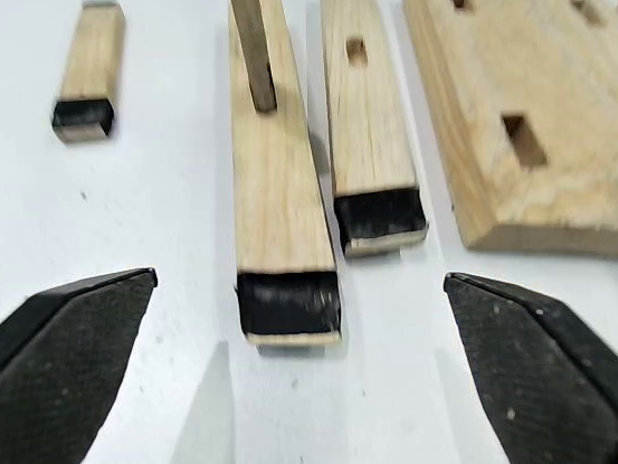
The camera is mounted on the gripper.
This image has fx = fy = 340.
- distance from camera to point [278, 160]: 153 millimeters
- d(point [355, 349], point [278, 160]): 87 millimeters
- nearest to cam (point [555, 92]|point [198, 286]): point [198, 286]
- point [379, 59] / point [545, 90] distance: 86 millimeters
